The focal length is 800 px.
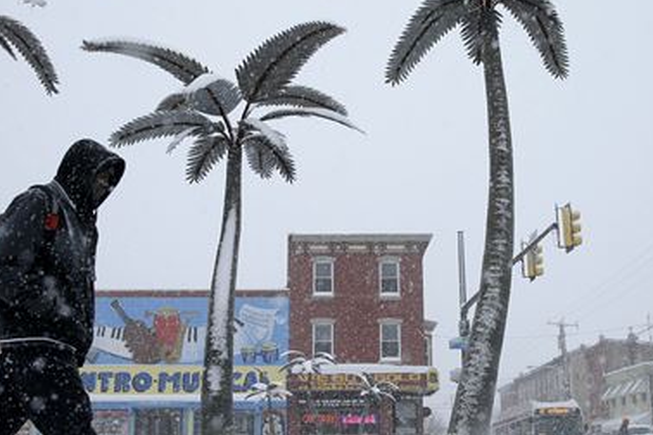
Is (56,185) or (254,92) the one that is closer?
(56,185)

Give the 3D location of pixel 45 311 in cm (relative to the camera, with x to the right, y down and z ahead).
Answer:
(-134, 45, 375)

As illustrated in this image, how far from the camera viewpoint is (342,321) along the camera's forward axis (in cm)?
3446

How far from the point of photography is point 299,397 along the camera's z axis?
3303 centimetres

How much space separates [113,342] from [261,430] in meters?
7.21

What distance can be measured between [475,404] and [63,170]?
18.7ft

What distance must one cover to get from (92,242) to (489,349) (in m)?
5.49

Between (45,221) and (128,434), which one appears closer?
(45,221)

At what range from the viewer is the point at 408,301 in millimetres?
34897

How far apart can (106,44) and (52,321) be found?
612 centimetres

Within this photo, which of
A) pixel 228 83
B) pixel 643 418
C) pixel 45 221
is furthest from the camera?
pixel 643 418

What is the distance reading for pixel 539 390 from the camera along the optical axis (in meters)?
78.1

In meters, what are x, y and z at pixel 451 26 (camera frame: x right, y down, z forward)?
(1.66, -2.54, 10.67)

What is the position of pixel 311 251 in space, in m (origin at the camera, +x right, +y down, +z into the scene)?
(-0.66, 1.48, 35.15)

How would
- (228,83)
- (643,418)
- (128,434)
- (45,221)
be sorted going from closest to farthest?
1. (45,221)
2. (228,83)
3. (128,434)
4. (643,418)

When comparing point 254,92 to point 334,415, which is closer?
point 254,92

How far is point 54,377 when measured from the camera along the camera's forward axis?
12.3ft

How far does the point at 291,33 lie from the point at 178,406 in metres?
25.2

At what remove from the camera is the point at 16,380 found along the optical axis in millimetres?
3699

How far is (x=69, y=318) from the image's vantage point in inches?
151

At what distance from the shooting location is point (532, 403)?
3506 centimetres

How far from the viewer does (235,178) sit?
1008 centimetres

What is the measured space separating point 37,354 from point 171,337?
30638 millimetres
